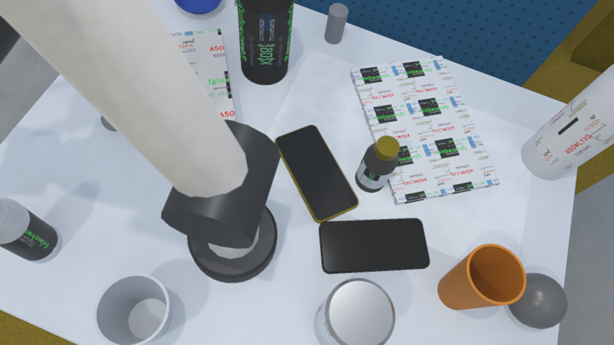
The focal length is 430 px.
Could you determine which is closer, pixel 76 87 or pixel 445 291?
pixel 76 87

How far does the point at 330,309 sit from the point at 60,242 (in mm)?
354

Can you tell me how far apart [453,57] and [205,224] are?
0.958m

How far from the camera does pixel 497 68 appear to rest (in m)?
1.106

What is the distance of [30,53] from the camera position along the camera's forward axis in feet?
2.243

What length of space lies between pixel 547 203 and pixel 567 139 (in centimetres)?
11.1

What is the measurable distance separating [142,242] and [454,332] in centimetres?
41.8

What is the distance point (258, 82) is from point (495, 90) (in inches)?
15.68

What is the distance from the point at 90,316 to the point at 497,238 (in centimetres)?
54.3

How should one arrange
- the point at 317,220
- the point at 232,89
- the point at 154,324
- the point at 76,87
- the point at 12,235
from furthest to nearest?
the point at 232,89 → the point at 317,220 → the point at 154,324 → the point at 12,235 → the point at 76,87

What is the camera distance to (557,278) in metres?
0.594

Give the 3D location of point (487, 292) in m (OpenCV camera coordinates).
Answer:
(0.223, 0.148, 0.531)

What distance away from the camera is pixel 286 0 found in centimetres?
54.5

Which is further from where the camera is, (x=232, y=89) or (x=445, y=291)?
(x=232, y=89)

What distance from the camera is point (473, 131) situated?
67.2 centimetres

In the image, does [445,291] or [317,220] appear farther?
[317,220]

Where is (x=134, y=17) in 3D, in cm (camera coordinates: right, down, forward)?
(-9.0, -8.1, 22.4)

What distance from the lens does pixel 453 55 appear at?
3.687 feet

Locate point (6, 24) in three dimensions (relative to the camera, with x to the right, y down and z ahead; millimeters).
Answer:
(-196, -97, 281)

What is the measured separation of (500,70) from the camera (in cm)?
110.8

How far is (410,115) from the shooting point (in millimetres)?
674

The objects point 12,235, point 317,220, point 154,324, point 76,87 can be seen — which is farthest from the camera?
point 317,220

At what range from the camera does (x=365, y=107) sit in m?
0.672
